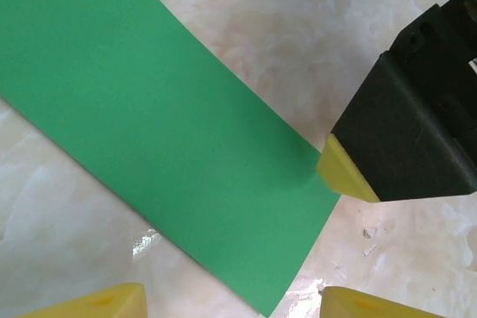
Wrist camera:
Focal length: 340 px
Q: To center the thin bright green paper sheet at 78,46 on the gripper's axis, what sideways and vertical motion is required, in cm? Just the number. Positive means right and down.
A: [-7.7, -5.8]
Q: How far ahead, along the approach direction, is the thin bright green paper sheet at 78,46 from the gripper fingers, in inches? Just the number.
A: 4.2
